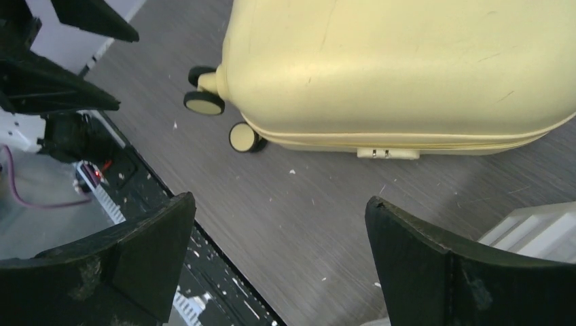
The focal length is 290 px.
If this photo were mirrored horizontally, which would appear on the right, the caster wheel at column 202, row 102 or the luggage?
the caster wheel

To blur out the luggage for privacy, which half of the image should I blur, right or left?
right

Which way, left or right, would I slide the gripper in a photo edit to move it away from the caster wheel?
right

